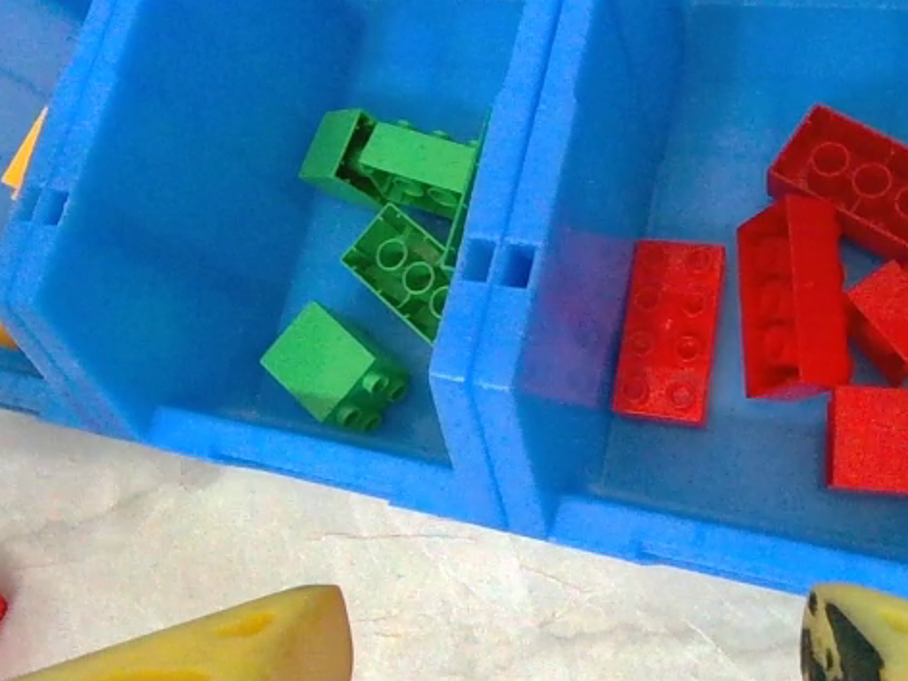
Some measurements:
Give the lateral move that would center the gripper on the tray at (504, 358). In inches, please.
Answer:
left by 0.6 inches
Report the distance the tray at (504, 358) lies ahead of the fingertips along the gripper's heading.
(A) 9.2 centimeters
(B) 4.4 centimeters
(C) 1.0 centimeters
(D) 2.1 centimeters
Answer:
A
